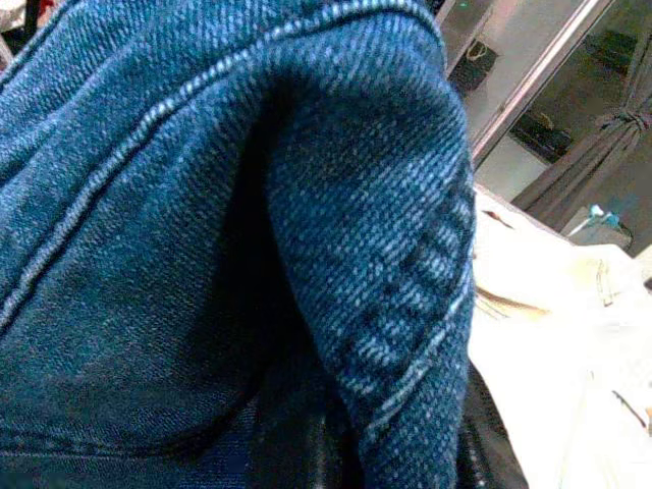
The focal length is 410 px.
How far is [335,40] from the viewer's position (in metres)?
0.052

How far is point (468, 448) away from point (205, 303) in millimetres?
46

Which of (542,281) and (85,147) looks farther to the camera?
(542,281)

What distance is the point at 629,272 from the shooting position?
16.27 inches

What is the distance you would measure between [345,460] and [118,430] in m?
0.055

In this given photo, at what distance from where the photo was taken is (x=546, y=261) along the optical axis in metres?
0.338

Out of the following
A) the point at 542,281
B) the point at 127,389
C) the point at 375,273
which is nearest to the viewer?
the point at 375,273

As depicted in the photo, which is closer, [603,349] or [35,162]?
[35,162]

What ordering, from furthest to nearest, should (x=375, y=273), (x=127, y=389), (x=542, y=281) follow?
(x=542, y=281) → (x=127, y=389) → (x=375, y=273)

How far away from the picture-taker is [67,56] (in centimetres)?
6.6

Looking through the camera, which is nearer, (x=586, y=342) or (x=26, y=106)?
(x=26, y=106)

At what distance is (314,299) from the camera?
57 mm

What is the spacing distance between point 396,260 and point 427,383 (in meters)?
0.017

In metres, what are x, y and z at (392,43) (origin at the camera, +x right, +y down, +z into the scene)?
(0.009, -0.026, 0.053)

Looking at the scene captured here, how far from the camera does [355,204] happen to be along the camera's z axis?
0.055 meters

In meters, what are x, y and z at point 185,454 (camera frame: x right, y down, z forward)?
(-0.031, 0.049, 0.094)

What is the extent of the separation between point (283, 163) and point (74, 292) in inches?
1.53

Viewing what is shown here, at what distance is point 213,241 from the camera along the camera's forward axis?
0.061 metres

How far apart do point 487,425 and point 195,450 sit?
0.066 meters

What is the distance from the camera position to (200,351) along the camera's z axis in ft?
0.242

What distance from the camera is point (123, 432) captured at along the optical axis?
3.39 inches

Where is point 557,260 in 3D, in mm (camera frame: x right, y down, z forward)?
(203, 15, 347)

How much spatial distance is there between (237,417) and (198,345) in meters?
0.028
